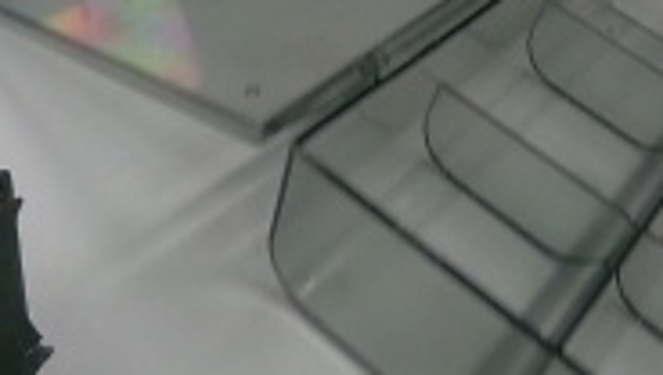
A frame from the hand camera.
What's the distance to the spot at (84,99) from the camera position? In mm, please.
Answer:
Roughly 203 mm.
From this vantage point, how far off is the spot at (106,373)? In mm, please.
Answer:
Its depth is about 159 mm.
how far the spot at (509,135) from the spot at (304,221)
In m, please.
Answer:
I get 0.094 m.
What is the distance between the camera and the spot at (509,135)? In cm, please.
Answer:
Estimated at 22.7 cm.
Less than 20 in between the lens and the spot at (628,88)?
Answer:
yes
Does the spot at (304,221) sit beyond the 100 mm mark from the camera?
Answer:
yes
